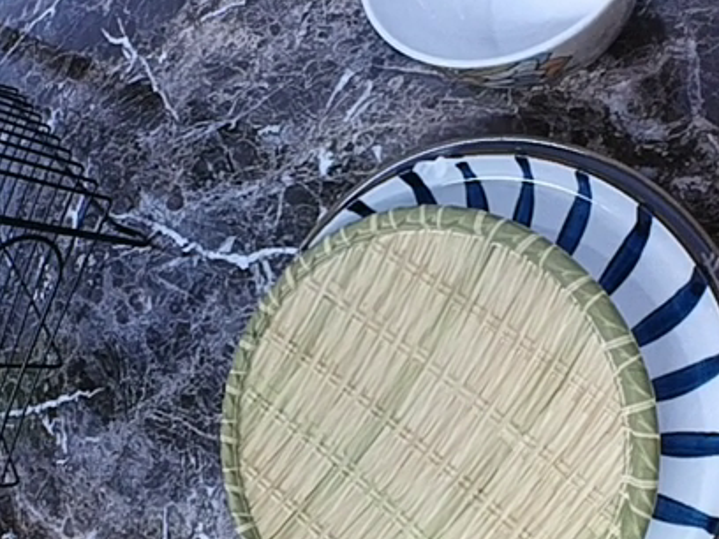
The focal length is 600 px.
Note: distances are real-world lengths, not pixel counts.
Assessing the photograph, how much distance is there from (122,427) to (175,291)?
9.9 cm

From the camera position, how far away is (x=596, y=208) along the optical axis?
20.4 cm

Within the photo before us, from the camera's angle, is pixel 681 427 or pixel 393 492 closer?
pixel 681 427

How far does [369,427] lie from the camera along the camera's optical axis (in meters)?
0.230

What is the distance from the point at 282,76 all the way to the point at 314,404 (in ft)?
0.612

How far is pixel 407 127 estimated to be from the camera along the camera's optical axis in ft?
0.912

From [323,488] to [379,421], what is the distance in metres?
0.038

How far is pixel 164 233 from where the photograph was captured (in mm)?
362

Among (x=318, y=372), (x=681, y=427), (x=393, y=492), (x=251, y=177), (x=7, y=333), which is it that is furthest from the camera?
(x=7, y=333)

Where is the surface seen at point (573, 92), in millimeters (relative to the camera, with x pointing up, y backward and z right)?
(74, -236, 90)

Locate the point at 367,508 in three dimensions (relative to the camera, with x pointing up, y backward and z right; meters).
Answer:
(-0.093, -0.223, 0.003)

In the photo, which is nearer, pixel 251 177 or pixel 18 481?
pixel 251 177

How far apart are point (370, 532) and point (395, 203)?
0.436 feet

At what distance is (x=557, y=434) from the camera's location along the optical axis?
0.615 ft

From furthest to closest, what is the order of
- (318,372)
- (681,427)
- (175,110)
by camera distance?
(175,110), (318,372), (681,427)

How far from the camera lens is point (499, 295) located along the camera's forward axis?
0.205m

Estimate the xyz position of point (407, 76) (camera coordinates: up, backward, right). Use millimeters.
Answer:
(93, -282, 24)

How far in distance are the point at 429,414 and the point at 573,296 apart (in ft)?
0.231

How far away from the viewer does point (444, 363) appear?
0.712ft

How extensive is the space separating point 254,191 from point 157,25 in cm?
18.8

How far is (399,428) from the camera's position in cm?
22.4

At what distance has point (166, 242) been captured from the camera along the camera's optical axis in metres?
0.360

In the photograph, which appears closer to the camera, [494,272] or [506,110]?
[494,272]
